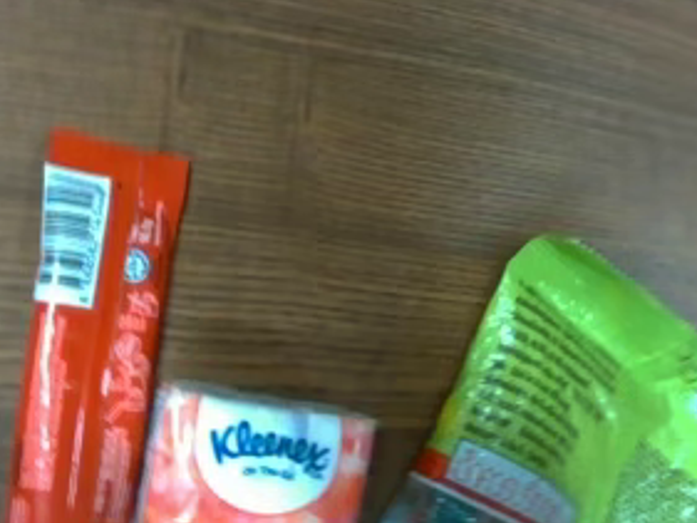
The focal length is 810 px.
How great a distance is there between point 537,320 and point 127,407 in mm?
117

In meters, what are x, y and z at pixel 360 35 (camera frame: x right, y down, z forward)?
(0.003, -0.065, 0.234)

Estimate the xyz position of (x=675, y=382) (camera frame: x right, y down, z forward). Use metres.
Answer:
(0.110, 0.041, 0.273)

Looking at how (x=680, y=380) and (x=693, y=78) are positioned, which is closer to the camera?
(x=680, y=380)

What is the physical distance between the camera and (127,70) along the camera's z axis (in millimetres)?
204

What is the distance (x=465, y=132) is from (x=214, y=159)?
0.080 m

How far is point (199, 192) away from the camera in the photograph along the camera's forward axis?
0.212 m

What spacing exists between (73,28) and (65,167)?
1.38 inches

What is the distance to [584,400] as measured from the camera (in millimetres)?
240

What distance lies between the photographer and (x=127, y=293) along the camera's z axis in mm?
196

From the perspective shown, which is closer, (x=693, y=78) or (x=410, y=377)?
(x=410, y=377)

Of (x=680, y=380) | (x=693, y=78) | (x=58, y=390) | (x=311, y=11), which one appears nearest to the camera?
(x=58, y=390)

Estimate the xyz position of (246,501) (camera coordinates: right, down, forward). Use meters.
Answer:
(-0.024, 0.056, 0.184)

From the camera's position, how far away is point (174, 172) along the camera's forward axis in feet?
0.679

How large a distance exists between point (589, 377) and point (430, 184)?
0.075m

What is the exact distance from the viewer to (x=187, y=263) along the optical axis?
8.24 inches

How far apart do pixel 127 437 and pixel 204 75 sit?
9.5 centimetres

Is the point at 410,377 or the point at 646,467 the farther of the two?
the point at 646,467

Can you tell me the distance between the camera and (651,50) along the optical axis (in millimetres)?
285

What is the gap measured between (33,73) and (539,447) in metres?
0.166

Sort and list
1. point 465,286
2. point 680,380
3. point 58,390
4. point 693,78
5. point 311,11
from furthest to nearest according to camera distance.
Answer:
point 693,78
point 680,380
point 465,286
point 311,11
point 58,390

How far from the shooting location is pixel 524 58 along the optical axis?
0.260 m

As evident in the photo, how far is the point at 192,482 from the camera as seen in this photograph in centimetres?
18.0
